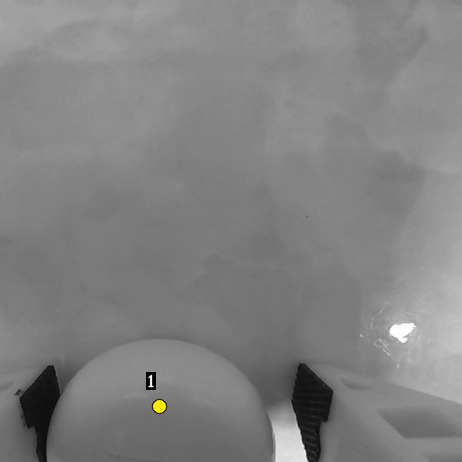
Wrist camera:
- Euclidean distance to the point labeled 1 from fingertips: 2 centimetres
